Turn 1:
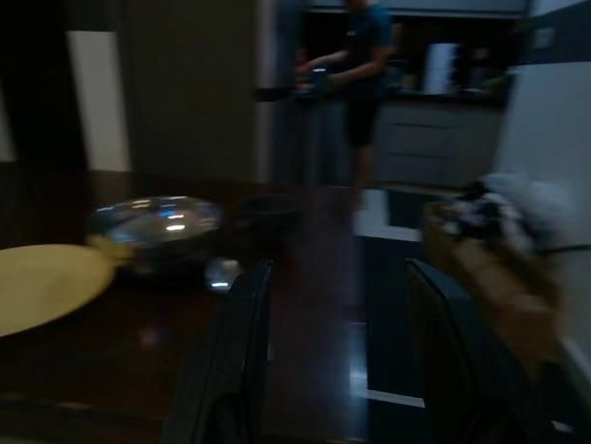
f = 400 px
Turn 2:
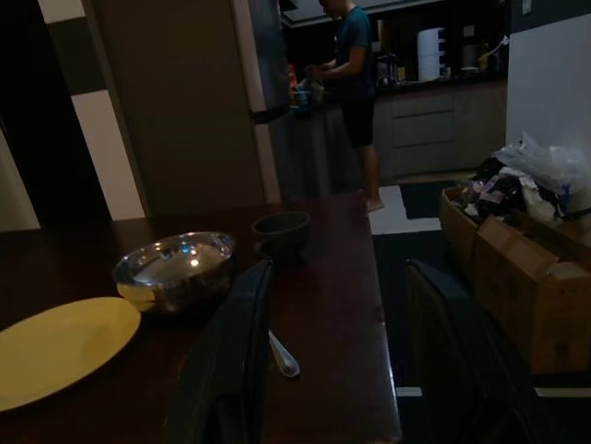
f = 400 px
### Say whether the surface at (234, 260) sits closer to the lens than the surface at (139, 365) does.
No.

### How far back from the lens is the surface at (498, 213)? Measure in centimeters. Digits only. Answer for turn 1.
142.0

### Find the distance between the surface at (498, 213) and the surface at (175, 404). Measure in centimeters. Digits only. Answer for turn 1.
155.4

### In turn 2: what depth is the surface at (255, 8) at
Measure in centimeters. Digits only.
125.2

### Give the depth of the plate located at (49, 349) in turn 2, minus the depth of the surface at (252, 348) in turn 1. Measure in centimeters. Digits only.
41.0

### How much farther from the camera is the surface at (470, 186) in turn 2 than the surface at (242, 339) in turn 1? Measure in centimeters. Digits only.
159.5

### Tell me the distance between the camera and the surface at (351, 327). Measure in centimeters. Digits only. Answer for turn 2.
43.8

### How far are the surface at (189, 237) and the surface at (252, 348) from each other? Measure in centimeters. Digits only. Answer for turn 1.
40.0

